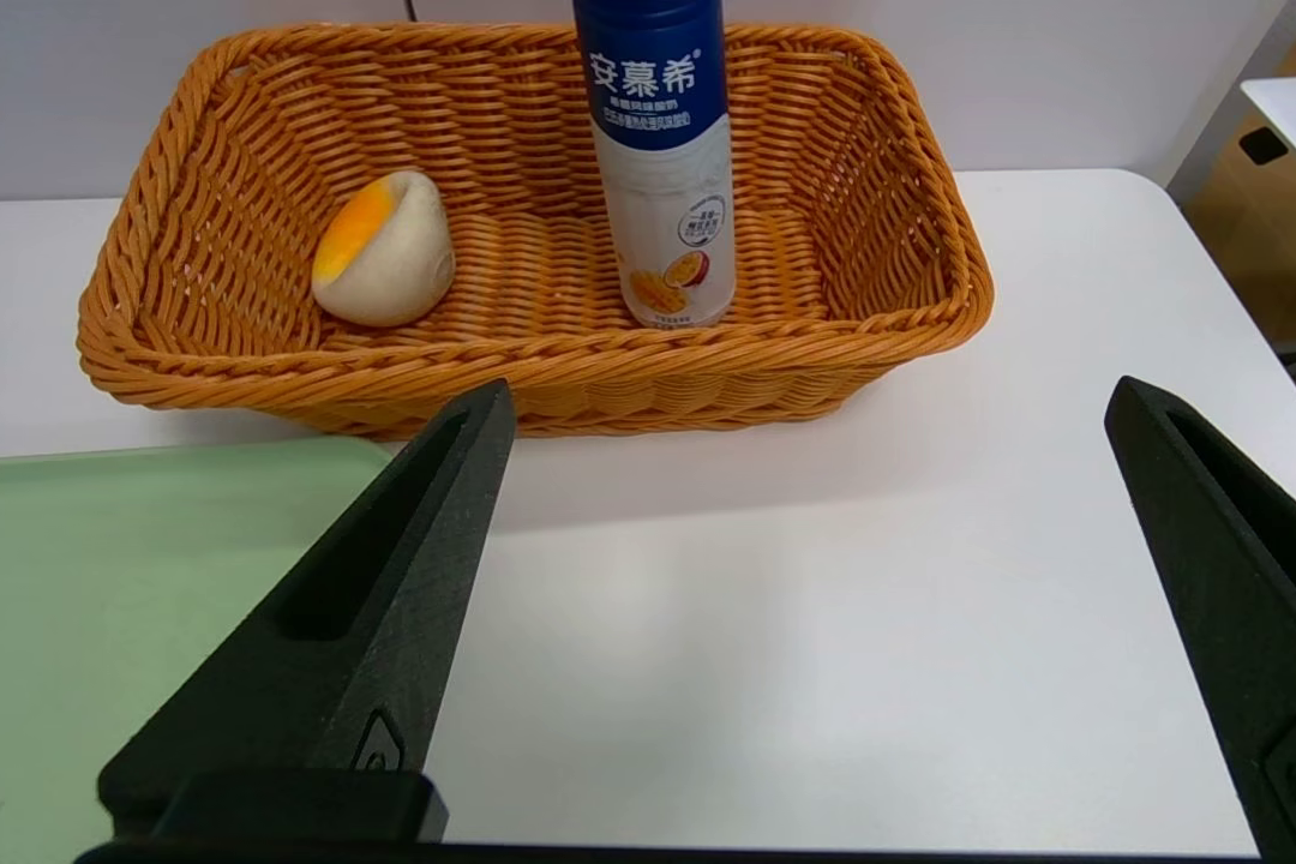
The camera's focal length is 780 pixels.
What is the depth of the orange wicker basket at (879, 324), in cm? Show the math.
Real span ≈ 30.1 cm
Edge pixels: (108, 231), (975, 231)
Apparent span = 975 − 108 = 867 px
Depth = focal length × real span / apparent span = 780 × 30.1 / 867 = 27.1 cm
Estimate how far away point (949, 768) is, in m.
0.272
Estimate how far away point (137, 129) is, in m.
0.372
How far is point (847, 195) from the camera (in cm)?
37.4
